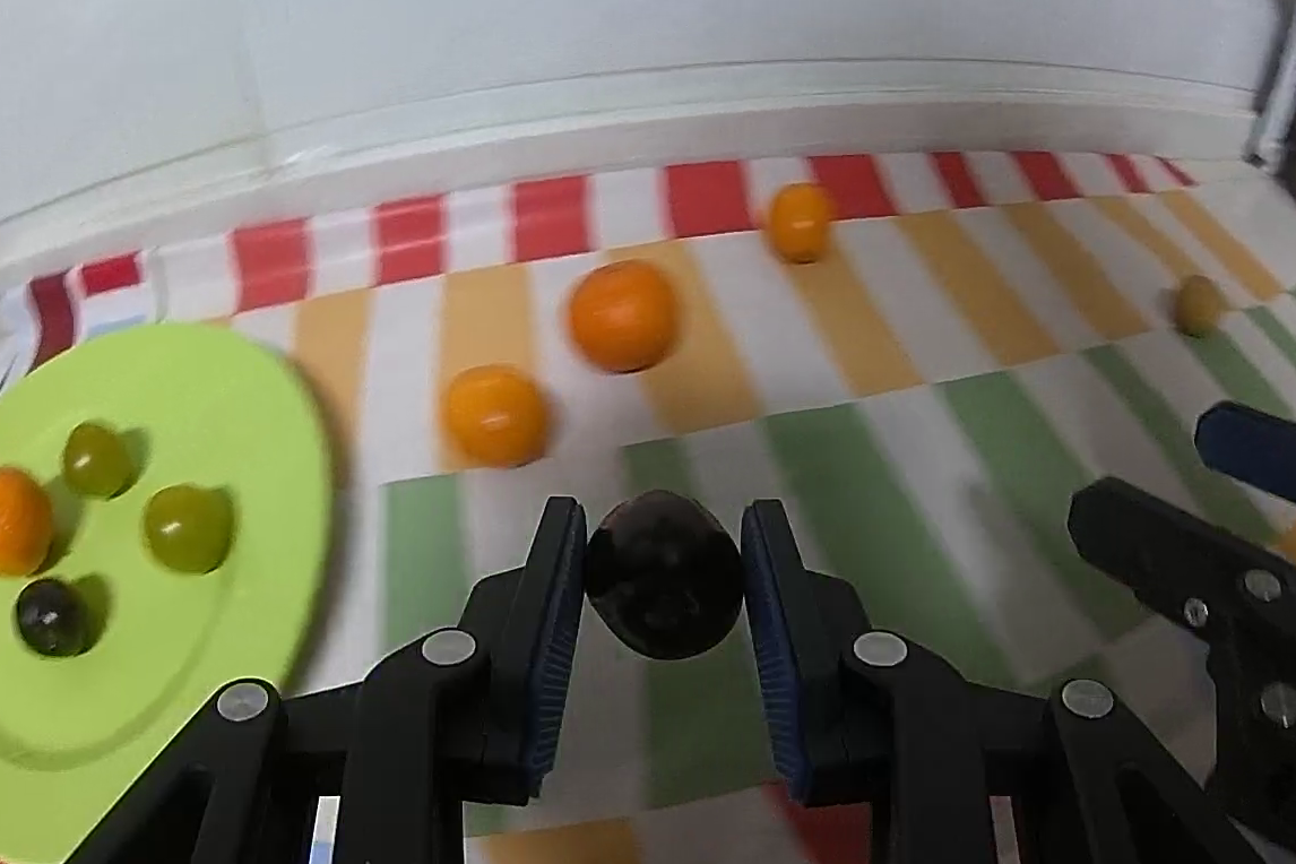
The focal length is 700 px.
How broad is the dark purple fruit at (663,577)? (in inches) Just about 1.0 inches.
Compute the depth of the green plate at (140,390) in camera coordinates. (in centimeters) Roughly 22.3 centimeters.
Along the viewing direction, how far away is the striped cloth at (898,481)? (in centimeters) 21.3 centimeters, roughly.
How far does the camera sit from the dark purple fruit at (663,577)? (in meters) 0.109 meters or so.
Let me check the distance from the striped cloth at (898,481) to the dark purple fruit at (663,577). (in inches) Best guess: 5.1 inches.
